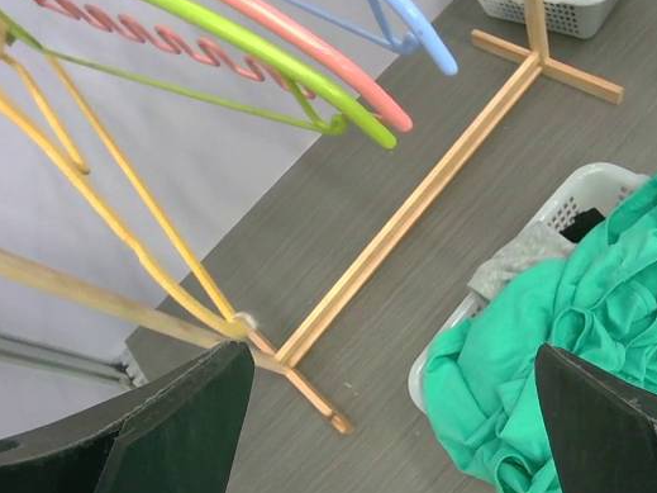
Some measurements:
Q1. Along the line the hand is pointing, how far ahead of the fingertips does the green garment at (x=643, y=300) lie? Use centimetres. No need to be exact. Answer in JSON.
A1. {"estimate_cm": 19}

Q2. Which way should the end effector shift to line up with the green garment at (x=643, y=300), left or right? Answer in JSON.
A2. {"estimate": "right"}

